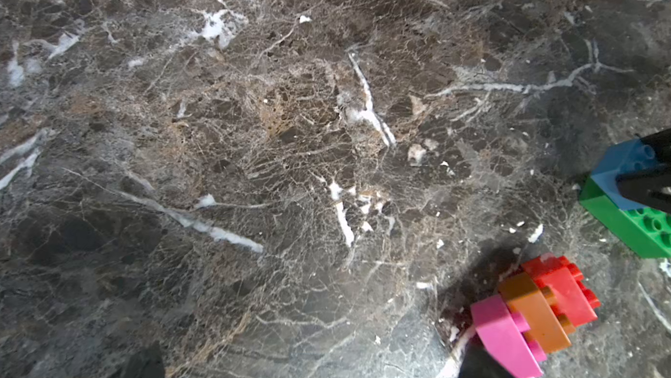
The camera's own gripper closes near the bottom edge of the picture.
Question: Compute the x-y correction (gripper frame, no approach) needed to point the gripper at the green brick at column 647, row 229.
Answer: 24.4 centimeters right / 4.8 centimeters down

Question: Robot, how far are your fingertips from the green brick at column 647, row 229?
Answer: 28.0 centimeters

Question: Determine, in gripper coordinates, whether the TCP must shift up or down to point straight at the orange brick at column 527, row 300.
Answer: down

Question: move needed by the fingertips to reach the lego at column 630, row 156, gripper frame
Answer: 21.7 centimeters right / 0.2 centimeters up / 13.7 centimeters forward

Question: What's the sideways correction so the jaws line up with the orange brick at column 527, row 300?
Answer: 12.6 centimeters right

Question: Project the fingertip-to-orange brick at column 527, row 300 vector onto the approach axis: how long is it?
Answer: 7.3 centimeters

